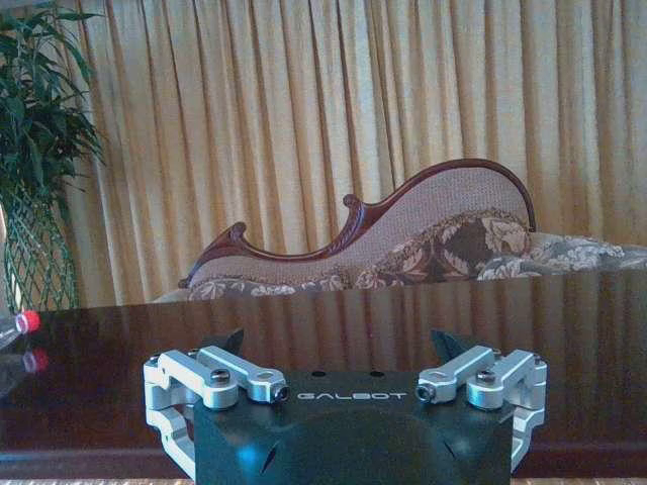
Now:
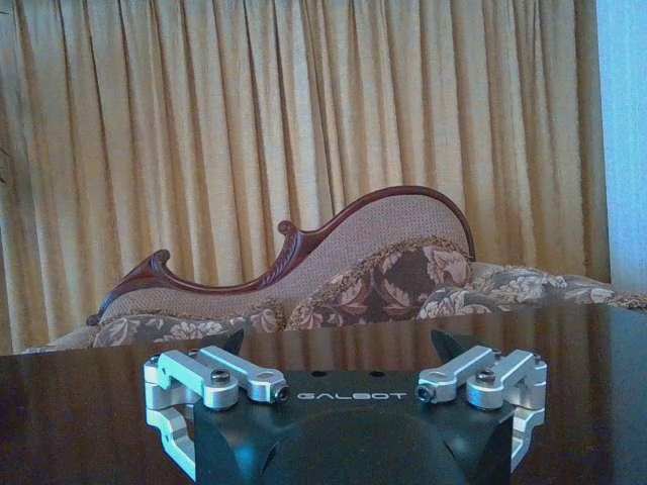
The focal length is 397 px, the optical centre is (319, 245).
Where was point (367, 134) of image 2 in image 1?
[427, 107]
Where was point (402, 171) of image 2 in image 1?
[463, 143]
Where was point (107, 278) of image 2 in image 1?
[189, 247]
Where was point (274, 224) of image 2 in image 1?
[337, 198]
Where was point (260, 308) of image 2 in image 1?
[328, 274]
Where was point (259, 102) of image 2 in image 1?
[322, 80]
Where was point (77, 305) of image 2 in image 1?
[166, 271]
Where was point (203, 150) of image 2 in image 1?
[271, 128]
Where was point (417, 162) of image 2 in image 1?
[478, 133]
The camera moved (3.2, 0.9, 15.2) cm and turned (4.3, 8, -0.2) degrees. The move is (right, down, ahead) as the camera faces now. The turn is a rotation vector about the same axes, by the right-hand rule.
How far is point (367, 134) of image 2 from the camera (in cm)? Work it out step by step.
In image 1: (427, 107)
Lens distortion: small
Without the rotation = (427, 107) rotated by (-4.3, -8, 0.2) degrees = (368, 143)
Parallax in y = 143 − 134 = 9 px, too small to triangulate
Depth by eye ≈ 227.6 cm
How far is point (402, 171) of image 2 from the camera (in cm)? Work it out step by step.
In image 1: (463, 143)
Lens distortion: small
Without the rotation = (463, 143) rotated by (-4.3, -8, 0.2) degrees = (401, 178)
Parallax in y = 178 − 171 = 7 px, too small to triangulate
Depth by eye ≈ 225.2 cm
